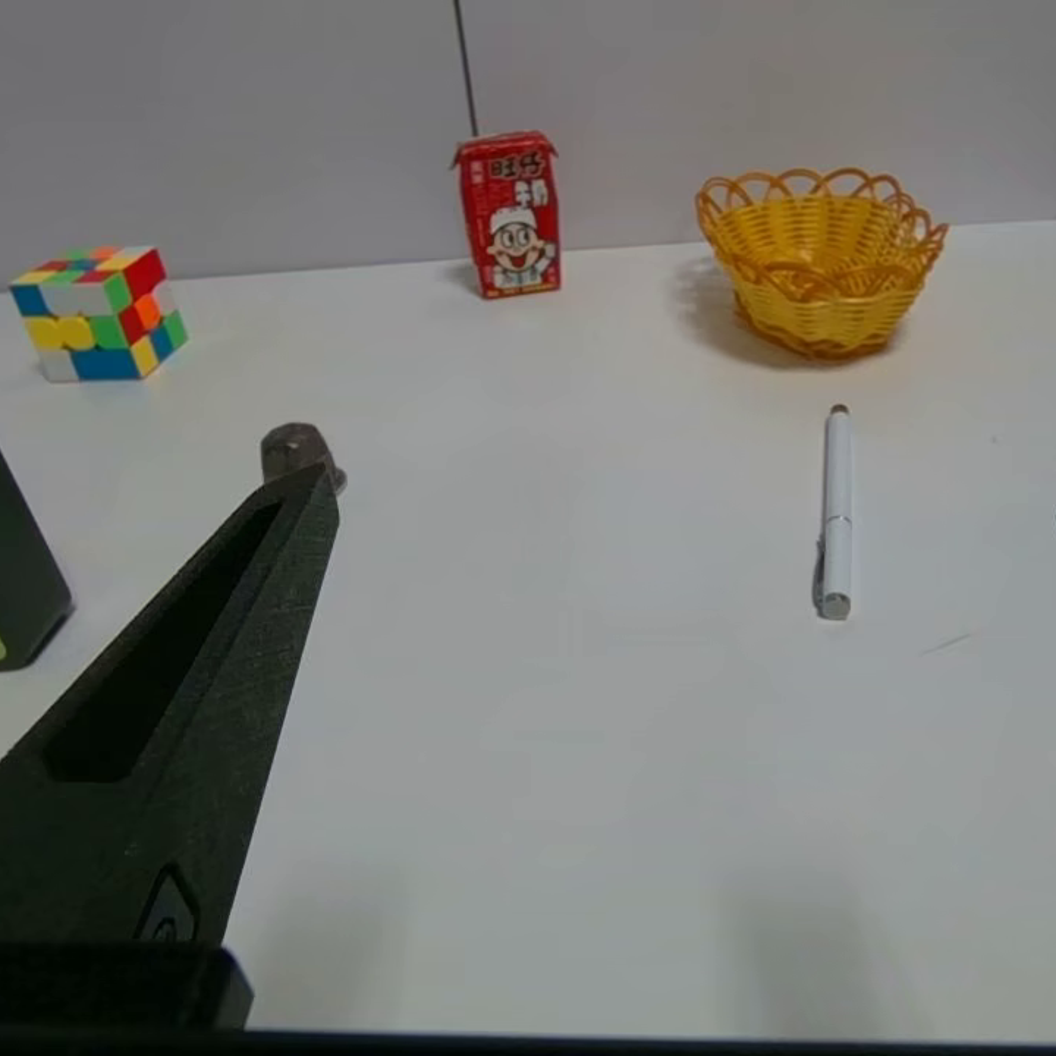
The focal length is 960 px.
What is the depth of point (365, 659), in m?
0.308
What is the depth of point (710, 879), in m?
0.228
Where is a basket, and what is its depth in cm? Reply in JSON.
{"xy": [823, 239], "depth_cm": 55.5}
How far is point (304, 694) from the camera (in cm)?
29.5
